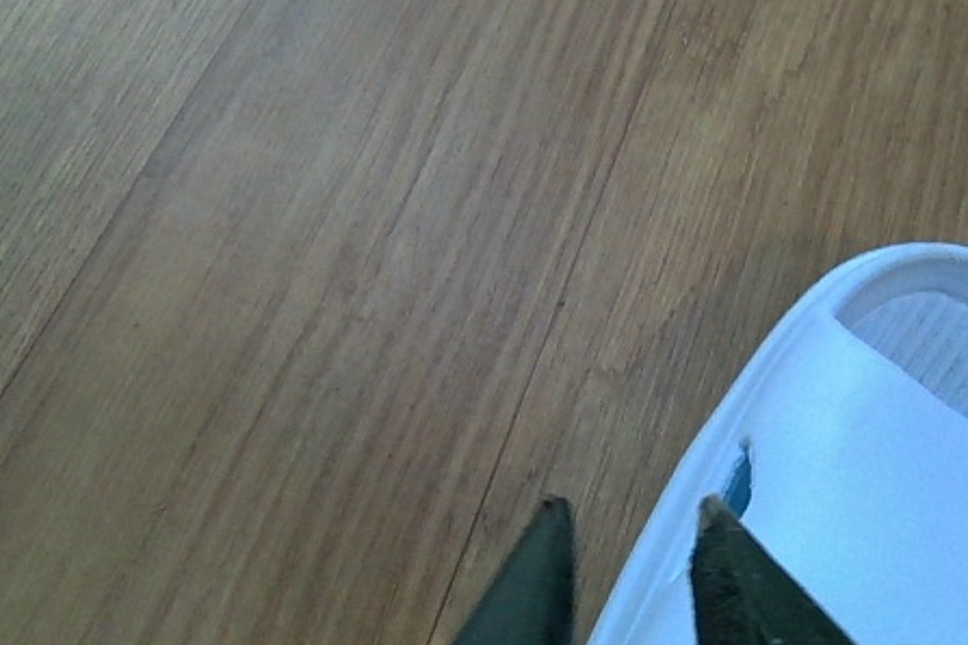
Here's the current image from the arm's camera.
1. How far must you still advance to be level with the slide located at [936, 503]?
Still 3.9 centimeters.
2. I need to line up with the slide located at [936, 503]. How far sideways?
Estimate: 6.0 centimeters to the right.
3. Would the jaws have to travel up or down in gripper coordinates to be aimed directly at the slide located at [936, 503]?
The gripper should go down.
